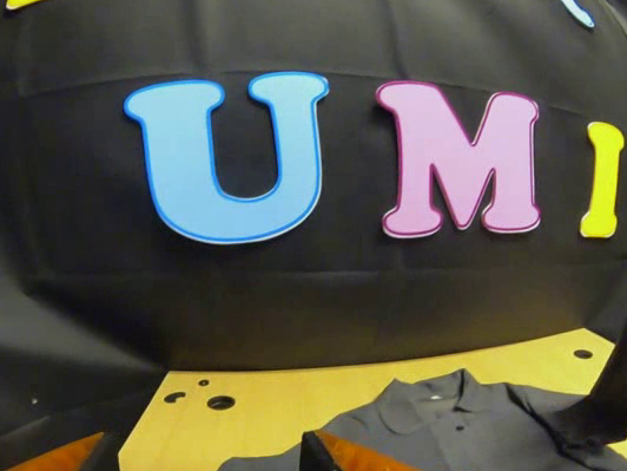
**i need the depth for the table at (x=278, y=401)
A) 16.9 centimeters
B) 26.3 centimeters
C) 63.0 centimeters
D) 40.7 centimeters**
C) 63.0 centimeters

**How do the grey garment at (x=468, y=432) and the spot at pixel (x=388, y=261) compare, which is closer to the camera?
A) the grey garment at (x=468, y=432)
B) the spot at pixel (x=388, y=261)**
A) the grey garment at (x=468, y=432)

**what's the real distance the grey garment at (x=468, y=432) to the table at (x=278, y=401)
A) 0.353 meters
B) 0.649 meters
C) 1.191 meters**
A) 0.353 meters

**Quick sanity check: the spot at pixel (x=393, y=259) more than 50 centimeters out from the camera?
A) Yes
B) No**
A) Yes

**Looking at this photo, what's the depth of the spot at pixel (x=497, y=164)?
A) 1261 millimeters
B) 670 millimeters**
B) 670 millimeters

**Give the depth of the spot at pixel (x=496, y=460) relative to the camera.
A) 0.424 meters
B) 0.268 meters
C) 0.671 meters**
A) 0.424 meters

